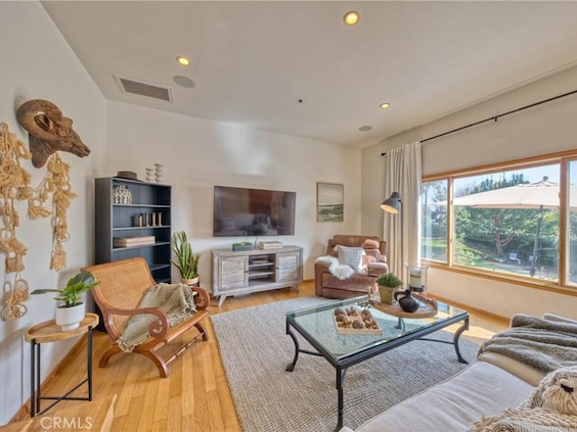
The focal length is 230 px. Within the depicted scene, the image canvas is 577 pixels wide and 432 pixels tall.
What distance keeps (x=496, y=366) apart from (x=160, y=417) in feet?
6.66

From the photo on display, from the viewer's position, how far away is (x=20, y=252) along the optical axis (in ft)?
4.71

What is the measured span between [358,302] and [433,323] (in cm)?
64

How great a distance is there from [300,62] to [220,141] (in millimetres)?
1976

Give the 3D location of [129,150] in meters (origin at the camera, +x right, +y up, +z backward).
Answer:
(-2.17, 0.90, -3.22)

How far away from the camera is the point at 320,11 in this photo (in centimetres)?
166

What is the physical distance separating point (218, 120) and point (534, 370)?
13.7ft

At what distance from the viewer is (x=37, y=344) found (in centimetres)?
142

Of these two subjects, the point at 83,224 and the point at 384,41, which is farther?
the point at 83,224

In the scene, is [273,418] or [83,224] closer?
[273,418]

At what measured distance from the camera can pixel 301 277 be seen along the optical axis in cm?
380

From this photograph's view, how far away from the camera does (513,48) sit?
6.36ft

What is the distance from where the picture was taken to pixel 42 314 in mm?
1725

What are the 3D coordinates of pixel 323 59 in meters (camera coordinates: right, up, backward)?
(0.35, 1.52, -2.17)

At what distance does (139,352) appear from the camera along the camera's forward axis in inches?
71.1

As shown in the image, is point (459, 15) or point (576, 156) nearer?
point (459, 15)

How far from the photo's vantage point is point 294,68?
2.32 meters

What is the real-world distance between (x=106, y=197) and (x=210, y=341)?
1905mm

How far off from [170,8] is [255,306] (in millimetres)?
3168

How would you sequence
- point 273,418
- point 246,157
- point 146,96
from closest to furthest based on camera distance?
1. point 273,418
2. point 146,96
3. point 246,157

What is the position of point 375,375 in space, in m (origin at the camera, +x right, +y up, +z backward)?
(0.69, -1.25, -1.74)

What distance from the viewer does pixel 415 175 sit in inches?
144

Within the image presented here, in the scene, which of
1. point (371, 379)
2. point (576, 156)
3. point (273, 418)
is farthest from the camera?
point (576, 156)
